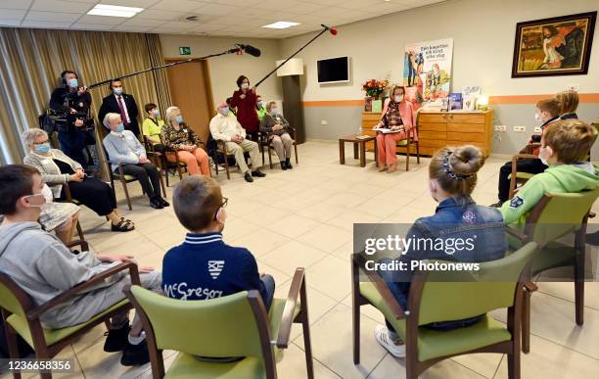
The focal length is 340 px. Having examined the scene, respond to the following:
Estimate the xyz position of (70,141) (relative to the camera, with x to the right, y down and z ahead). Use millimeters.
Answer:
(-3249, -682, 4785)

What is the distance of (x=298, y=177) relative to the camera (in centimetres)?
496

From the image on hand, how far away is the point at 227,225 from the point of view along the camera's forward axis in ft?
11.1

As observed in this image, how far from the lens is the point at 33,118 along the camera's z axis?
15.9 ft

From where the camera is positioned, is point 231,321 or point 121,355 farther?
point 121,355

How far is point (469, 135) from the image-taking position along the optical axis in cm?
508

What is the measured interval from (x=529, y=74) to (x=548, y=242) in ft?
13.4

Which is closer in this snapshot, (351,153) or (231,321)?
(231,321)

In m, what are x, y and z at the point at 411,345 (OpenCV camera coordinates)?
(0.38, 0.53, 1.14)

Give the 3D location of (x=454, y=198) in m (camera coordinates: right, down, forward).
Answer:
(0.59, 0.03, 1.28)

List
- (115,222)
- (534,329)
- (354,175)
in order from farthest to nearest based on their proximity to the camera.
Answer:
1. (354,175)
2. (115,222)
3. (534,329)

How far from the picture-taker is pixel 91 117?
16.7ft

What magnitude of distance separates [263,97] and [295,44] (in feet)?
4.44

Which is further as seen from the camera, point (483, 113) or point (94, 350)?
point (483, 113)

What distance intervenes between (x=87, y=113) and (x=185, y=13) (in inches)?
79.8

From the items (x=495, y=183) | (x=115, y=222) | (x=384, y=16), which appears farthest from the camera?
(x=384, y=16)

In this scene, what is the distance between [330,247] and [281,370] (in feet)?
4.21

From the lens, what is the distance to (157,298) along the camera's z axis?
3.10 ft

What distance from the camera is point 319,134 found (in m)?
7.78

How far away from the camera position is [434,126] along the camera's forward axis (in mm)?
5422

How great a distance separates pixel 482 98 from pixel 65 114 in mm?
6028

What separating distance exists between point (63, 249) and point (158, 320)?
63 cm

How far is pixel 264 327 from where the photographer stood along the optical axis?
38.1 inches
